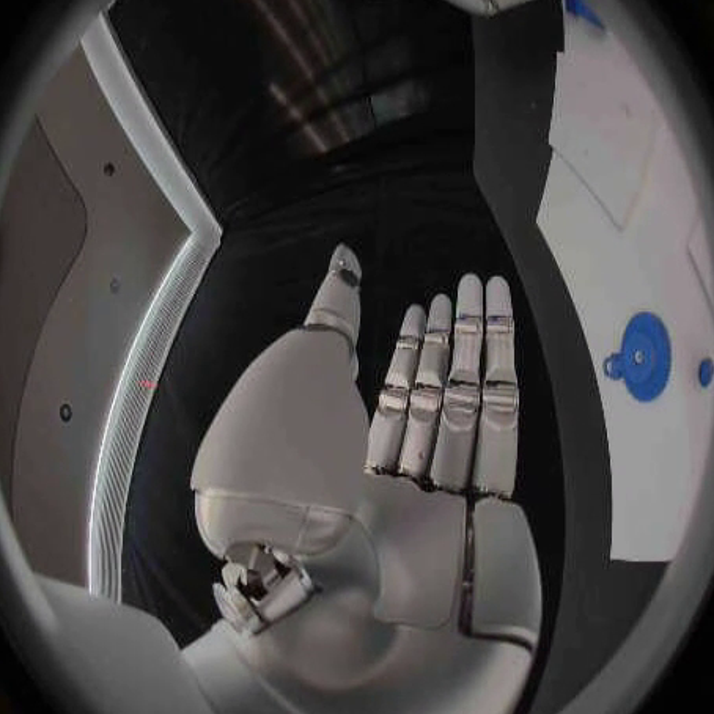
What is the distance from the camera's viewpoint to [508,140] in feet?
0.907

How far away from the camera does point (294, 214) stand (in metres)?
1.217

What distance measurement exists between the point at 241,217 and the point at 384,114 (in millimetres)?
1209

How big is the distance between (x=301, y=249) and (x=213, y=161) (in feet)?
2.903

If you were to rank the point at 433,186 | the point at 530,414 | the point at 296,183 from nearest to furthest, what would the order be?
the point at 530,414, the point at 433,186, the point at 296,183

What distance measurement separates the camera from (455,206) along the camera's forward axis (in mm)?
862

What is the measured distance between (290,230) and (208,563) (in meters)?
1.387

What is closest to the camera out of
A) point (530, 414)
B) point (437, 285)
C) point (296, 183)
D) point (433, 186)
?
point (530, 414)

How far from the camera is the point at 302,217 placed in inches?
46.25

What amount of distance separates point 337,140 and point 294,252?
569 mm

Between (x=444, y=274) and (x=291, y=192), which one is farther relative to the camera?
(x=291, y=192)

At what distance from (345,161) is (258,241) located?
0.683 m

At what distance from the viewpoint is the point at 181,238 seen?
1.209m

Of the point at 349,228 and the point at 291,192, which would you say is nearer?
the point at 349,228

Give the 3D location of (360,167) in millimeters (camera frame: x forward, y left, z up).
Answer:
(1075, -27, 887)

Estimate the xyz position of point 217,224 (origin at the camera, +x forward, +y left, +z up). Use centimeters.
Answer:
(139.7, 112.4, 85.8)

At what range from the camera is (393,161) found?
3.339 ft

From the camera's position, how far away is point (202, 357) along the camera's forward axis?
3.402 ft

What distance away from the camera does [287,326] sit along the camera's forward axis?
2.940 ft

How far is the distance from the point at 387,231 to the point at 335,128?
1.893 feet

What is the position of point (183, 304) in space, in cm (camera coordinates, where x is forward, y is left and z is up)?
(129.1, 131.0, 31.3)

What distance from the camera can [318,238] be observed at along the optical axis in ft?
3.452

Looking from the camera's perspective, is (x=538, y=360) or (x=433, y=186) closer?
(x=538, y=360)
